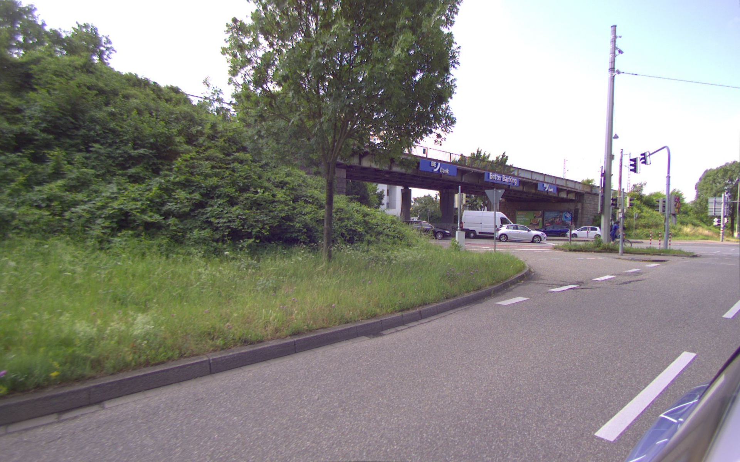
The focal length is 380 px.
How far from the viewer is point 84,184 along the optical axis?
10.3 meters

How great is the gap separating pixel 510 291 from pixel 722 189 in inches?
3072

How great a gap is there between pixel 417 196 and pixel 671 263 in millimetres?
49373

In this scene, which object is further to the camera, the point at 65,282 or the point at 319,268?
the point at 319,268

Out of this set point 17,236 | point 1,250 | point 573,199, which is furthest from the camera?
point 573,199

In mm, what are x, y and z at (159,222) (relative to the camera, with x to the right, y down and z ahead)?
(-5197, -105, 9661)

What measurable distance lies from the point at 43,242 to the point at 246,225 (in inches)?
173

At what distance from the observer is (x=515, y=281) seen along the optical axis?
412 inches

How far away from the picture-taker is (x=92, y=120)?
12.0 m

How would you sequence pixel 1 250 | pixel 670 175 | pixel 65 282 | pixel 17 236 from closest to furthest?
pixel 65 282, pixel 1 250, pixel 17 236, pixel 670 175

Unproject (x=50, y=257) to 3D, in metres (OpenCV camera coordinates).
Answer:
(-6.03, 0.56, 7.33)

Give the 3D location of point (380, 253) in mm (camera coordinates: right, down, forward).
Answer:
(456, 771, 11294)

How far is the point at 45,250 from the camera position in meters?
7.46

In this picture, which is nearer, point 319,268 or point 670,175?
point 319,268

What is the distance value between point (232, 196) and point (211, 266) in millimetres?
4243

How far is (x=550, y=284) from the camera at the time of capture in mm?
10080

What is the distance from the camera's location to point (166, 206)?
10.5m

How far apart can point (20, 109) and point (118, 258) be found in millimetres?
7928

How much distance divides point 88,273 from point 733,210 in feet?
280

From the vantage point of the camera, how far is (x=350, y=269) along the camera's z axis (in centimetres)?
991

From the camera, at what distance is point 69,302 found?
5342 millimetres

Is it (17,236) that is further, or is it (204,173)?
(204,173)

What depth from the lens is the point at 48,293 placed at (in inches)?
223
